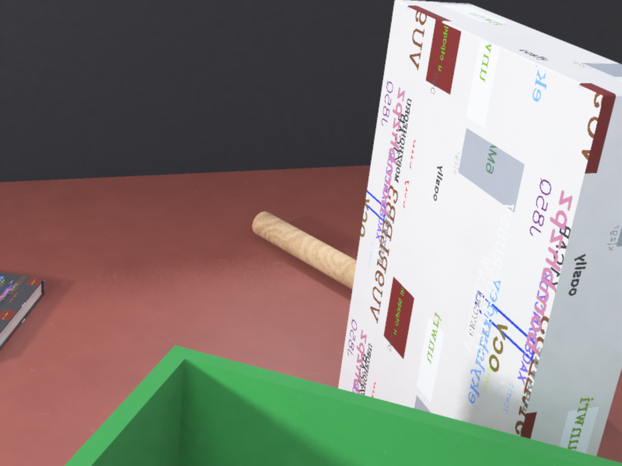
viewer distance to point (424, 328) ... 54.6 cm
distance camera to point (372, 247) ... 60.7 cm
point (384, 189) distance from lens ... 58.6 cm
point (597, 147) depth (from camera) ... 40.1 cm
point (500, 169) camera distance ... 46.4 cm
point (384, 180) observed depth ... 58.5 cm
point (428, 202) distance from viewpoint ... 53.5 cm
